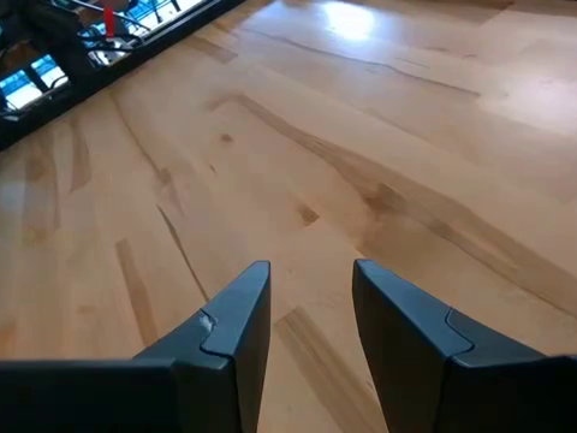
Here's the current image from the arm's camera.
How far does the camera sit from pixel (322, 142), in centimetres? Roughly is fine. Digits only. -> 30
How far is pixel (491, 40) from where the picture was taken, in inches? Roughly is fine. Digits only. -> 12
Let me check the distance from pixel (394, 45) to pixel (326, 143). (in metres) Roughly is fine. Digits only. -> 0.14
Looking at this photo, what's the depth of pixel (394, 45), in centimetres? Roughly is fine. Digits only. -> 37
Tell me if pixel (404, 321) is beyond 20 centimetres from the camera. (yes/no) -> no
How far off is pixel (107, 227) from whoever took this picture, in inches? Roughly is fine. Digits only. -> 13
